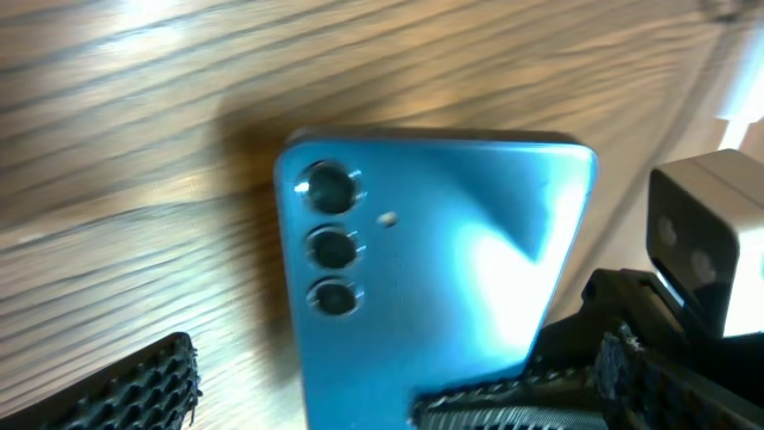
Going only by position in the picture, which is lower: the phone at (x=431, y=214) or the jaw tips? the jaw tips
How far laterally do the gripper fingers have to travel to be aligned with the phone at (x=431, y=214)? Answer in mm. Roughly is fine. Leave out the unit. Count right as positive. +13
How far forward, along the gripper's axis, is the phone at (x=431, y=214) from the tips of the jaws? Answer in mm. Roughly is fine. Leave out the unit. 15
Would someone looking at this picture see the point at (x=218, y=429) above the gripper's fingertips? no
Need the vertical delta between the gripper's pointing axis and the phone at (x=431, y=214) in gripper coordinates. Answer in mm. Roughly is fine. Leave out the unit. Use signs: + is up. +30
